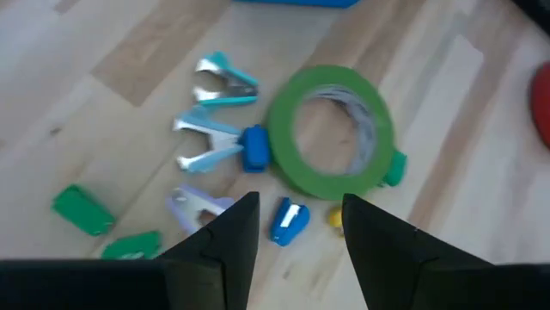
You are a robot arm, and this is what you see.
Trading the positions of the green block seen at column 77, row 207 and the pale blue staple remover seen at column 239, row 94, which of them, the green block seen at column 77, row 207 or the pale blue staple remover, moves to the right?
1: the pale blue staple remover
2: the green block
2
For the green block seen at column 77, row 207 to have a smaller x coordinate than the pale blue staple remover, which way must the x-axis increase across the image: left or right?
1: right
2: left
1
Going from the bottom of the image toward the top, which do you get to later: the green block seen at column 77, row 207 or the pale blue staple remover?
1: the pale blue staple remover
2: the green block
1
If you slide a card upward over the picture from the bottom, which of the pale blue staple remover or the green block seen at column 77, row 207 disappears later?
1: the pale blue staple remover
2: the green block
1
